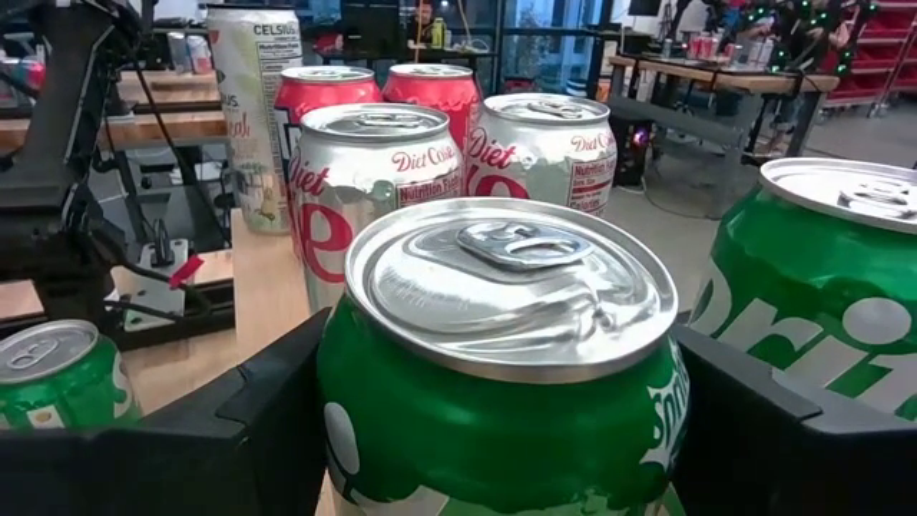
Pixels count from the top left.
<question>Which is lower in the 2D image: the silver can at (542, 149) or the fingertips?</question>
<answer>the fingertips</answer>
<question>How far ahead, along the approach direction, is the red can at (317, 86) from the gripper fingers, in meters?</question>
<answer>0.178 m</answer>
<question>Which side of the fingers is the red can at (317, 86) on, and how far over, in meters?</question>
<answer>0.088 m to the left</answer>
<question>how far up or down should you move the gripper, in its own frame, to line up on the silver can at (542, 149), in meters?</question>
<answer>0.029 m up</answer>
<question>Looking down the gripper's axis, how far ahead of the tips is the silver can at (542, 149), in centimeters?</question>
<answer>9.0 cm</answer>
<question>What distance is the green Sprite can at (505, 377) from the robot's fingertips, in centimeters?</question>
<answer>5.1 cm</answer>
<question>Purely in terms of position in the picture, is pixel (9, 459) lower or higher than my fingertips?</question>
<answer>lower</answer>
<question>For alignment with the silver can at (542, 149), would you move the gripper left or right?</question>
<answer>right</answer>
